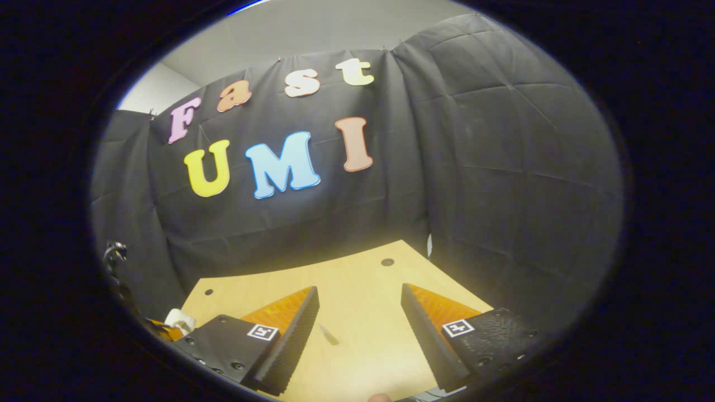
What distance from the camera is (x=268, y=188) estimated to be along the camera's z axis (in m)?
0.75

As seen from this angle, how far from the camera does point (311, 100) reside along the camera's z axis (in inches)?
26.67

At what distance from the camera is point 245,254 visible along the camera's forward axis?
80.3 centimetres

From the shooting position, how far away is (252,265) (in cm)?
83.0

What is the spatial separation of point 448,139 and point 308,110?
25.43 inches

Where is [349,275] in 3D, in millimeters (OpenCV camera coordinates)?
(-5, 230, 630)

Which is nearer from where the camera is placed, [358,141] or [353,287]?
[353,287]

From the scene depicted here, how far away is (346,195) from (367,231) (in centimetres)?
23.3

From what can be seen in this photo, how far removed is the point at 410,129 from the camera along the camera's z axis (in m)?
0.79

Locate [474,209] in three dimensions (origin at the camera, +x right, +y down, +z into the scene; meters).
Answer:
(0.535, -0.045, 0.672)

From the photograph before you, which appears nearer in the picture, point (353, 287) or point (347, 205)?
point (353, 287)

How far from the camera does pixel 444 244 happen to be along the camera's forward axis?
2.918ft

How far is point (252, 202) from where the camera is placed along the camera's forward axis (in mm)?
749

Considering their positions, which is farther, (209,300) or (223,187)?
(223,187)

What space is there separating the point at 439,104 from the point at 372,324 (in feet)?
3.19

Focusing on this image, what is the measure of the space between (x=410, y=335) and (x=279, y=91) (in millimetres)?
1137

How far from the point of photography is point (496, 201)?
56.0cm
